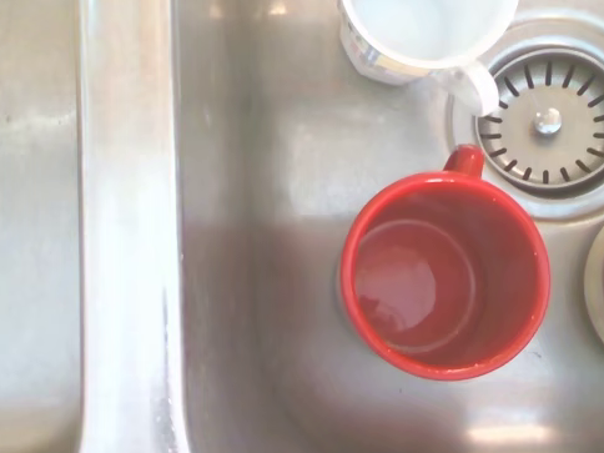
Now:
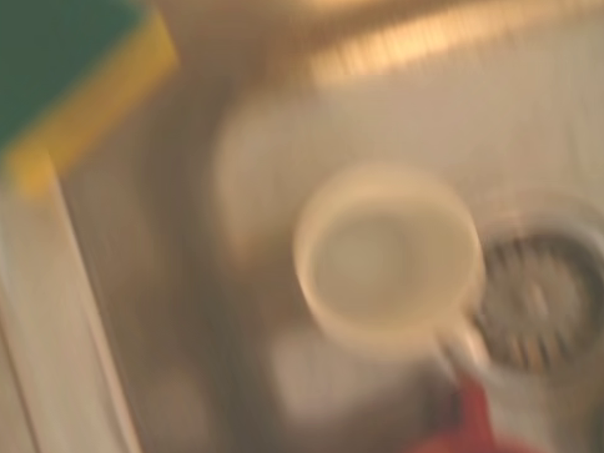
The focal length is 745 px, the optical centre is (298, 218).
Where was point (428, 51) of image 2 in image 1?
out of view
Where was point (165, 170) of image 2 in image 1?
out of view
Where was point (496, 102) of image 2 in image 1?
out of view
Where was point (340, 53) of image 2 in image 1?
out of view
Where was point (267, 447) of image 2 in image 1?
[259, 175]
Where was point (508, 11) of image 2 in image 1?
out of view
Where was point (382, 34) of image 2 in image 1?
out of view
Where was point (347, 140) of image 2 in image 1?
out of view
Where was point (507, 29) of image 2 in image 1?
out of view
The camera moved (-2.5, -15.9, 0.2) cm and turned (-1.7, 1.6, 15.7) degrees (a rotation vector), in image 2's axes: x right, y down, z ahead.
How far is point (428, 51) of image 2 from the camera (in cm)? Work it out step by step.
In image 1: out of view, so can't triangulate
Depth ≈ 43.3 cm
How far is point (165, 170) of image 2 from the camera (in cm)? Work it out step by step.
In image 1: out of view, so can't triangulate
Depth ≈ 42.7 cm
